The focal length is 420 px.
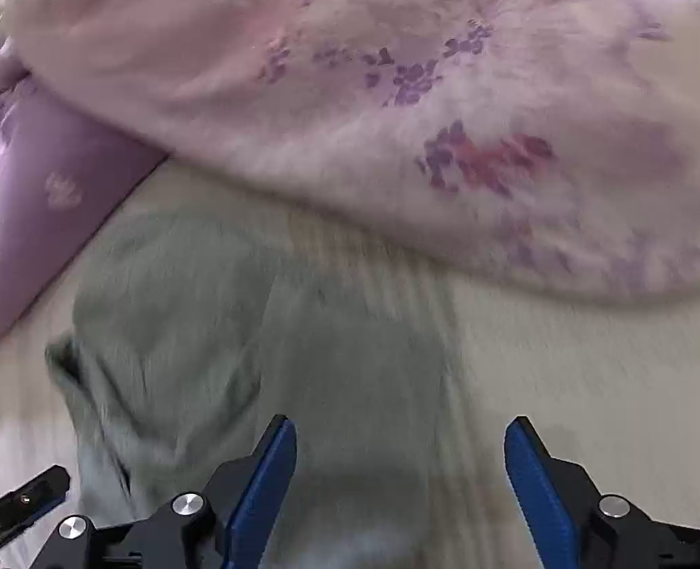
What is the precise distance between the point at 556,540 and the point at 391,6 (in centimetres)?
22.3

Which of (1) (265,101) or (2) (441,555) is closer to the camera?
(2) (441,555)

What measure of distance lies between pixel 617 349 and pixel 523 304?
4.8 centimetres

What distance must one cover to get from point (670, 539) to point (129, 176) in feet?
1.46

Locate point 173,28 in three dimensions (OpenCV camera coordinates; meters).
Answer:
(-0.124, -0.173, 0.228)

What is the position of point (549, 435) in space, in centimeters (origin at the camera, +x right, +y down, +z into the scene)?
(8.6, 6.5, 16.0)

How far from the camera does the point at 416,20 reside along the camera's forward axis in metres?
0.17

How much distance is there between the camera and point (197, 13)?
219 millimetres

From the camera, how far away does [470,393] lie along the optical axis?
182mm

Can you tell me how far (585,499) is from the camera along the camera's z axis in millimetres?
73

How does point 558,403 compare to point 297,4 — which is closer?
point 558,403

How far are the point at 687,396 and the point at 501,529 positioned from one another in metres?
0.10

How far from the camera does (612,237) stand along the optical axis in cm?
15.6

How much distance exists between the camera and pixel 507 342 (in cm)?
17.9

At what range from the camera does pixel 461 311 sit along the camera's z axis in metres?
0.19

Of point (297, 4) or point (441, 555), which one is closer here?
point (441, 555)

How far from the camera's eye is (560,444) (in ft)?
0.51
